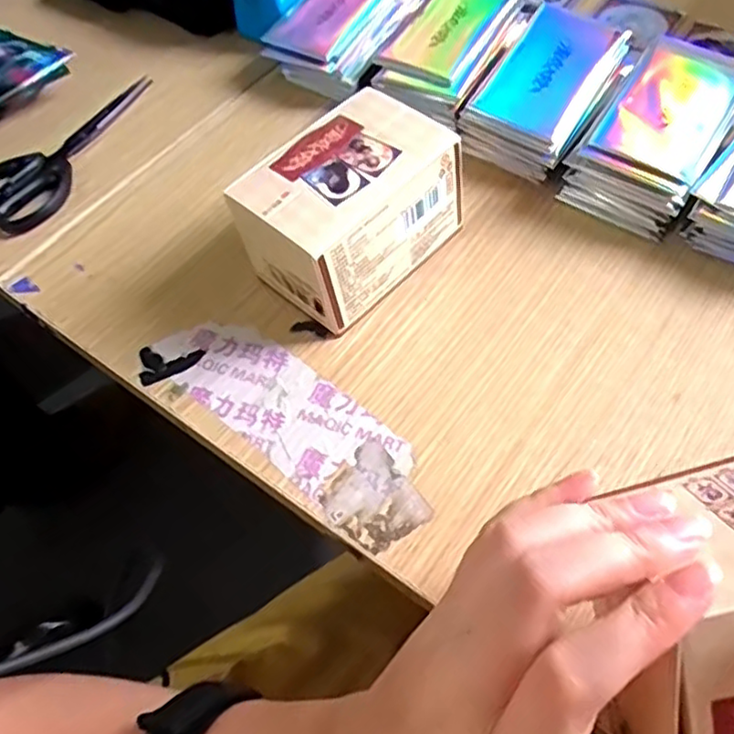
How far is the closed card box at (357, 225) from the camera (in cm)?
35.2
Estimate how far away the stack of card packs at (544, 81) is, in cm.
41.0
